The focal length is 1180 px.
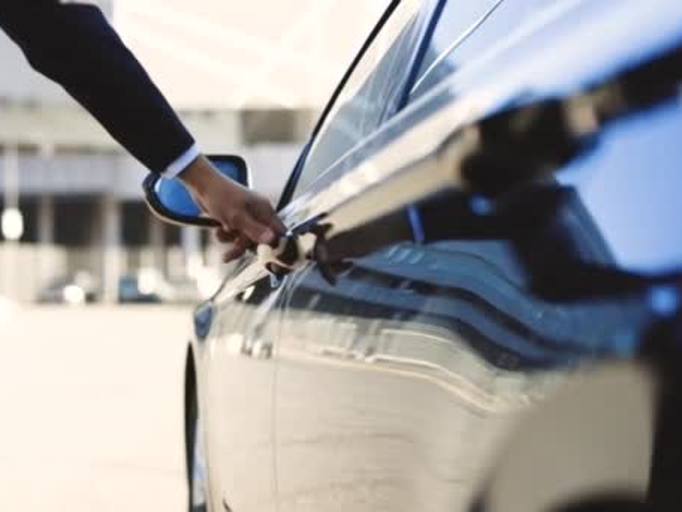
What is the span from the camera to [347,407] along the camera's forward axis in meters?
1.54

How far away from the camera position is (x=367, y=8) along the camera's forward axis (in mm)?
26861

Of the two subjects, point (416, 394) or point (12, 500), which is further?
point (12, 500)

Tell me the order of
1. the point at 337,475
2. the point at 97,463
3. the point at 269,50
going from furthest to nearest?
the point at 269,50 → the point at 97,463 → the point at 337,475

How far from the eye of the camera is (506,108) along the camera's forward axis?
1045mm

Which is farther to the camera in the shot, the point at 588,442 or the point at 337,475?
the point at 337,475

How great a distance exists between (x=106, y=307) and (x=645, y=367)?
154 ft

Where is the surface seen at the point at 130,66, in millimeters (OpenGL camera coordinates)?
(-312, 281, -1738)

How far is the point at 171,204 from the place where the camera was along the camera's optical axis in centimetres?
265

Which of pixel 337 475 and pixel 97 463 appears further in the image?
pixel 97 463

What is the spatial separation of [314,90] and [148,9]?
8419 millimetres

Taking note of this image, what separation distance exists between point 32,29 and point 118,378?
35.3 feet

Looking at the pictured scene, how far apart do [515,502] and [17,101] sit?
185 ft

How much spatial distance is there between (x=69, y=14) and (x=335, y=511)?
0.80 meters

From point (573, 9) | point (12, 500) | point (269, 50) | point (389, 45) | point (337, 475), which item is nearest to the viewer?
point (573, 9)

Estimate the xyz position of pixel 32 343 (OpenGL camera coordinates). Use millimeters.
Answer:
(-5132, -1454, -19446)

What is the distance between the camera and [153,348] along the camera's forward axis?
17.7 metres

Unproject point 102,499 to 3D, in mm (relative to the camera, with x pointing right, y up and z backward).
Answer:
(-1096, -1116, -5381)

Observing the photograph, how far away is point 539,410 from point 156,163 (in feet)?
3.17

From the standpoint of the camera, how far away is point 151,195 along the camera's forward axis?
8.79 ft

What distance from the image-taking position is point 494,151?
1.06m

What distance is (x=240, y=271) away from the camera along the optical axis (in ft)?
10.7

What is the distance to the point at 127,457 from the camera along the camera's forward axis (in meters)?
6.82
